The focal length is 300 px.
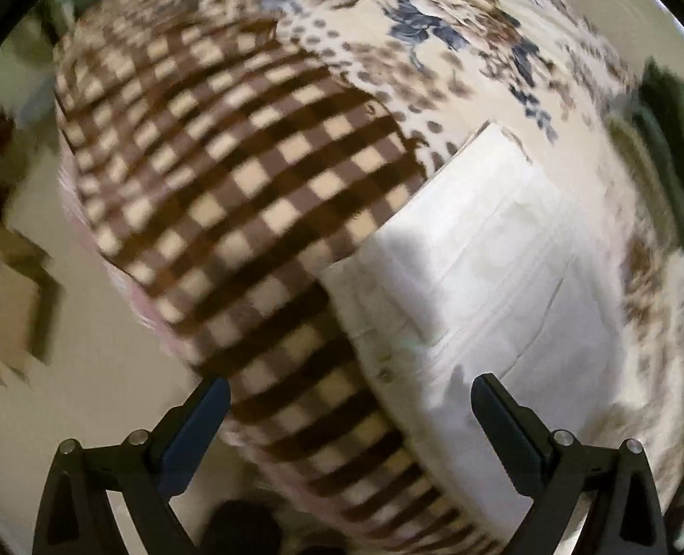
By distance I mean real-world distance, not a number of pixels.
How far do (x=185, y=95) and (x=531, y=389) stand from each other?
1.064 feet

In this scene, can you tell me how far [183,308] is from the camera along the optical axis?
0.492ft

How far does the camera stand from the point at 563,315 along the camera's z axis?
0.17m

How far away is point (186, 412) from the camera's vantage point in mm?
74

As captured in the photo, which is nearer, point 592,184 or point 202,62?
point 202,62

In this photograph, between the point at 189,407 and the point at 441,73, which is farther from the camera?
the point at 441,73

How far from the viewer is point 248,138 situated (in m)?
0.17

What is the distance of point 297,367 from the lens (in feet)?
0.51

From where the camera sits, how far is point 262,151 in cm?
16.9

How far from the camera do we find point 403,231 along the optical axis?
0.15 meters

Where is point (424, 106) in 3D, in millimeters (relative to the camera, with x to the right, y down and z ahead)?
(64, -136, 197)

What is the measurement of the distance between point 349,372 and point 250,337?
2.33 inches

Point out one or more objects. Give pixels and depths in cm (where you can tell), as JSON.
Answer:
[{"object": "white pants", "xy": [491, 276], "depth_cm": 15.6}, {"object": "brown checked blanket", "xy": [232, 194], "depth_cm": 16.3}, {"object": "cardboard box", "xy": [6, 290]}]

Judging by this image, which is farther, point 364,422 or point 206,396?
point 364,422

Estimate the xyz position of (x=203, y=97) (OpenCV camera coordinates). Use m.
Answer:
(-0.102, -0.133, 0.168)

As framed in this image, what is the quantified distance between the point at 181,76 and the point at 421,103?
7.64 inches

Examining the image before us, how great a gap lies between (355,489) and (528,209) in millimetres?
224

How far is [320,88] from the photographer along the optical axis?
0.18 meters
